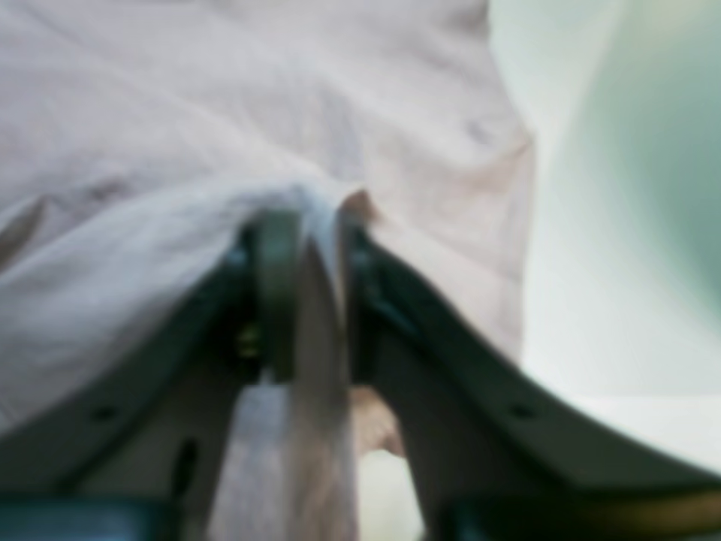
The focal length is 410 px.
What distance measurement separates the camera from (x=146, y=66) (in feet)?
0.619

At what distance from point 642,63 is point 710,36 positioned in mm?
57

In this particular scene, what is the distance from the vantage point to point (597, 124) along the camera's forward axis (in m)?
0.240

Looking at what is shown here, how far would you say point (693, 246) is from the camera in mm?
242

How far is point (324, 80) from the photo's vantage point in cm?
20.5

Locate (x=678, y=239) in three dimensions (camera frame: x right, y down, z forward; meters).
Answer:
(0.170, -0.017, 0.241)

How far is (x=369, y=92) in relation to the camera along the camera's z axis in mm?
210

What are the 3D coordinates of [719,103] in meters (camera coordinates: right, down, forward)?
(0.210, -0.099, 0.264)

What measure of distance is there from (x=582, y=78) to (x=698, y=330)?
0.149 m

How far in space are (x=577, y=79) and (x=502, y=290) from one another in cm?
13.0

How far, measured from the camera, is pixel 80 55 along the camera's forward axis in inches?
7.17

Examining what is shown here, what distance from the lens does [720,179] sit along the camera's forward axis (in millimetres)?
254

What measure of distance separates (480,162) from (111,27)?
0.193 m

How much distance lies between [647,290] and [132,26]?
29.2cm

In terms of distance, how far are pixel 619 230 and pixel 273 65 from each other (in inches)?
7.82

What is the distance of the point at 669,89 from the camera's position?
0.841ft

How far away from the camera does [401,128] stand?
0.210 metres

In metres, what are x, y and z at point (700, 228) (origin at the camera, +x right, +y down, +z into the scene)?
(0.185, -0.023, 0.245)
